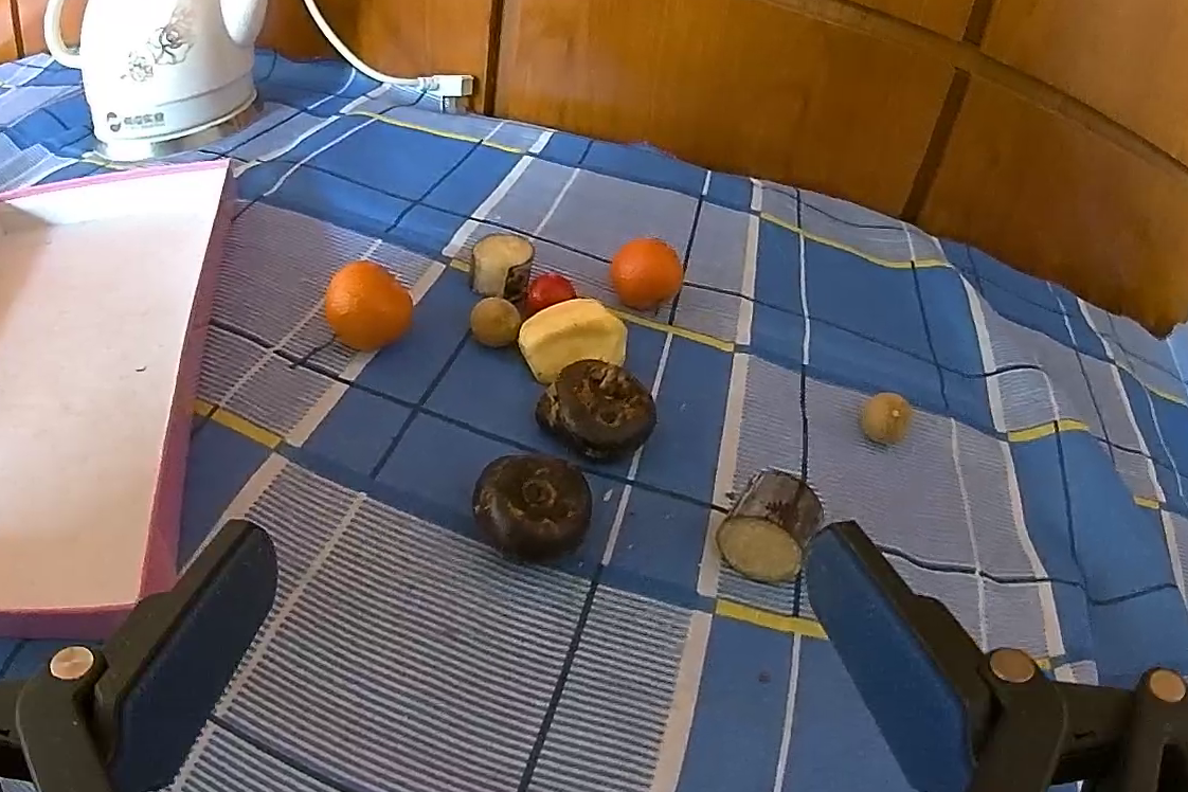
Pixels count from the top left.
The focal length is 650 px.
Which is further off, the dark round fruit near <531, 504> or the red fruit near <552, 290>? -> red fruit
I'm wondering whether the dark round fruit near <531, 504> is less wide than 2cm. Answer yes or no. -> no
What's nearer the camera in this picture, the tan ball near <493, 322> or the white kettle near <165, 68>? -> tan ball
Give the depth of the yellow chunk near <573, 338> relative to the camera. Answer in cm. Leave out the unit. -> 29.5
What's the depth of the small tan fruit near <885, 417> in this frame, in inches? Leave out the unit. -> 11.1
